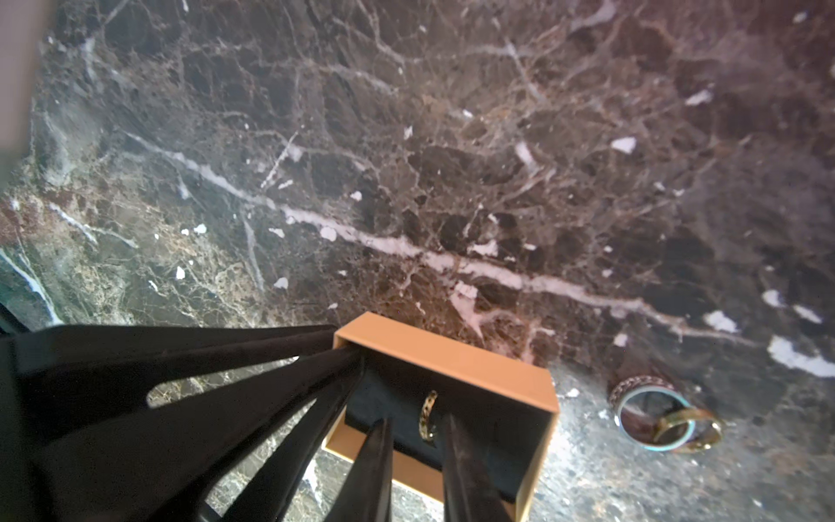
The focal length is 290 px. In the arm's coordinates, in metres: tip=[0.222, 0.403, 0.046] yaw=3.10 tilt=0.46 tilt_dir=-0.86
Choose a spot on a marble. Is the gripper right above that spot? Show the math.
Marble: at (549, 180)
Spot straight below the gripper: (424, 415)
Gap right in the picture ~ 0.038 m
Gap up in the picture ~ 0.077 m
Picture right, in the arm's axes = (cos(yaw), sin(yaw)) = (cos(3.10), sin(3.10)) = (-0.999, 0.042)
Picture up, in the arm's axes = (-sin(yaw), cos(yaw)) = (-0.042, -0.999)
Move = gap right * picture right + gap up * picture up = 0.038 * (-0.999, 0.042) + 0.077 * (-0.042, -0.999) = (-0.041, -0.075) m
Target = tip + move = (0.222, 0.403) + (-0.041, -0.075) = (0.181, 0.328) m
Length of the move = sqrt((-0.041)**2 + (-0.075)**2) = 0.085 m
Lined up (within 0.02 m)? 0.085 >= 0.02, so no
